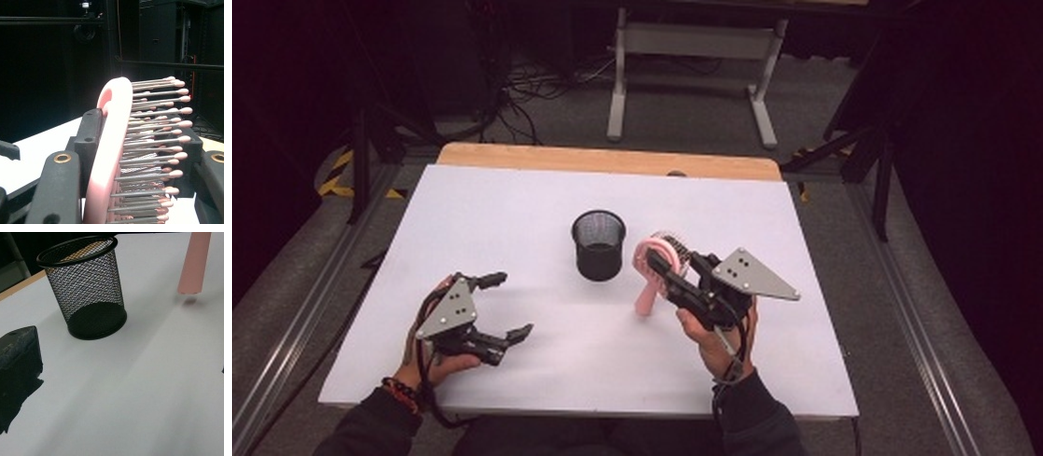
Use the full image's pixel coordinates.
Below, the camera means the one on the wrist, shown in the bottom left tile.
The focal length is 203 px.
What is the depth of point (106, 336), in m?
0.253
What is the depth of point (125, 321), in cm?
27.0
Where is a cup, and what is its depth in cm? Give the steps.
Position in the image: (84, 288)
Edge pixels: (54, 292), (119, 284)
Apparent size = sqrt((119 - 54)^2 + (292 - 284)^2) = 65 px
True size ≈ 7.4 cm
Distance from the camera = focal length * true size / apparent size = 203 * 7.4 / 65 = 23.1 cm
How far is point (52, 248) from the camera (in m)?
0.244
